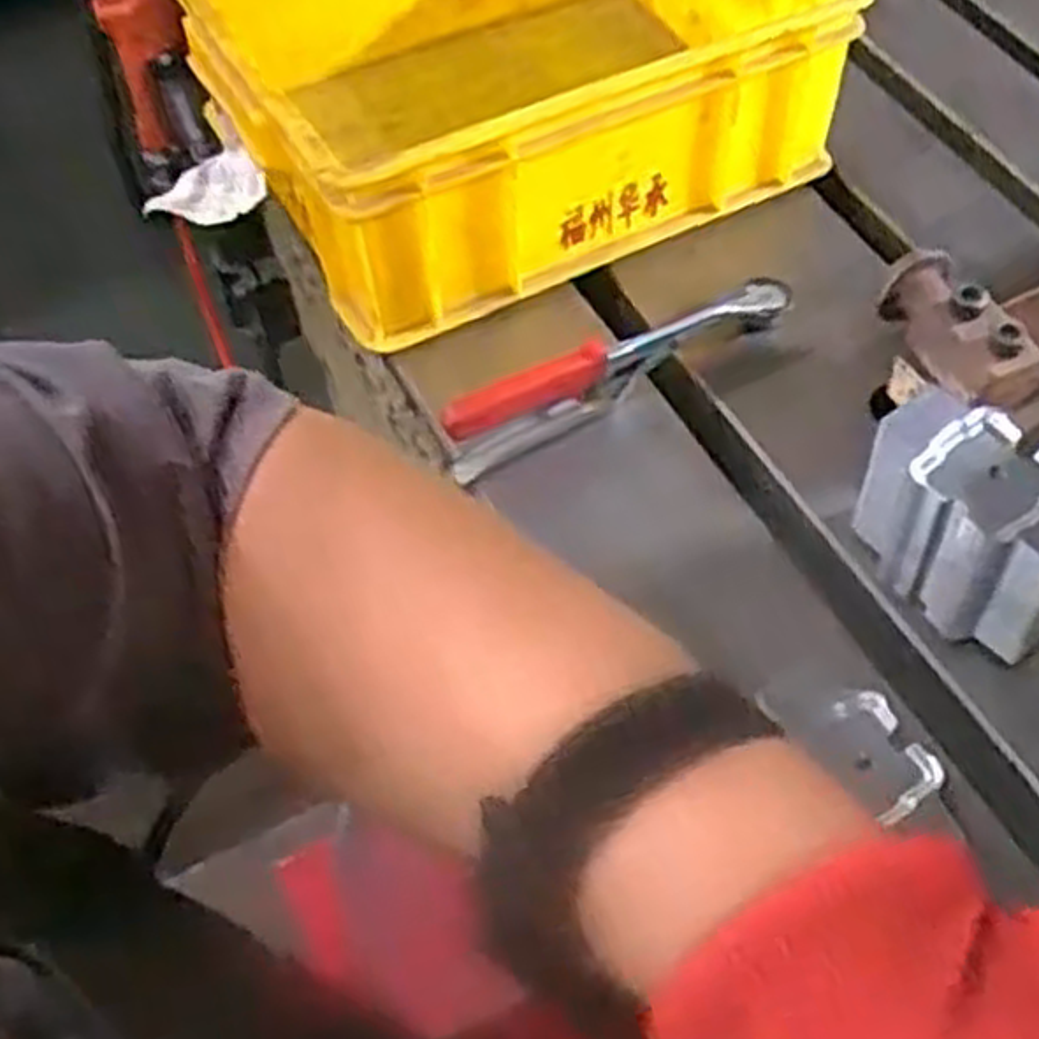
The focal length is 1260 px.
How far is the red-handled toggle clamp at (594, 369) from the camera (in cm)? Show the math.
Edges: (447, 469), (789, 287)
Real size ≈ 20.2 cm
Size in the image = sqrt((789 - 447)^2 + (469 - 287)^2) = 387 px
Depth = focal length * real size / size in the image = 1260 * 20.2 / 387 = 65.8 cm
